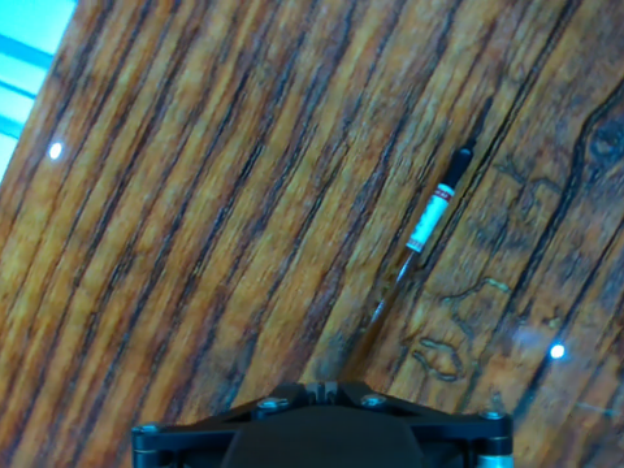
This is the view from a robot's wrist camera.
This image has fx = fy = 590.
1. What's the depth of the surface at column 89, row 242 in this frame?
31.8 cm
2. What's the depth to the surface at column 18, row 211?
32.2 cm
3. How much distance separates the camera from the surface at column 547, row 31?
30.0 cm
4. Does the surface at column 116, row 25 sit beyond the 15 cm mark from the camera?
yes
